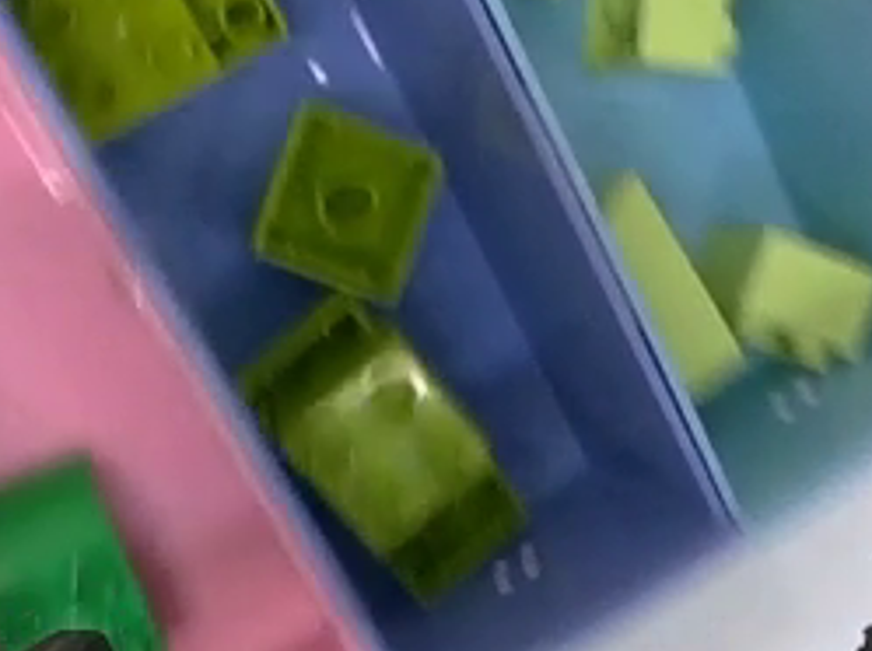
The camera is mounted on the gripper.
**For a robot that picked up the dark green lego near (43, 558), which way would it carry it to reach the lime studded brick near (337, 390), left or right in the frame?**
Right

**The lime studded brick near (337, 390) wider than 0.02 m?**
Yes

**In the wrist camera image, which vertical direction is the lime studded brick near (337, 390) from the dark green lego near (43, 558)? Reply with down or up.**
Up

